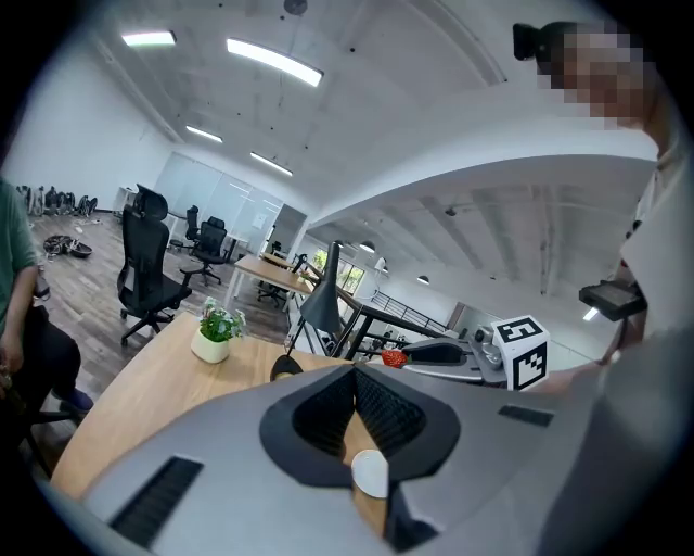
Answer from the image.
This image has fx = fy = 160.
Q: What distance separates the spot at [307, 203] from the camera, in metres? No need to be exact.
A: Looks like 4.97 metres.
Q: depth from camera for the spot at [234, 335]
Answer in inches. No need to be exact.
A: It's about 18 inches away.
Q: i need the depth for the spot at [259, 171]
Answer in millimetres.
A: Roughly 4077 millimetres.
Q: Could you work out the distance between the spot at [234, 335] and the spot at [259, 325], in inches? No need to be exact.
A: They're about 76 inches apart.
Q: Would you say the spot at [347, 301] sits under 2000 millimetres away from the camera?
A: Yes.
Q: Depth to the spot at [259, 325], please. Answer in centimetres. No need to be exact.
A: About 210 centimetres from the camera.
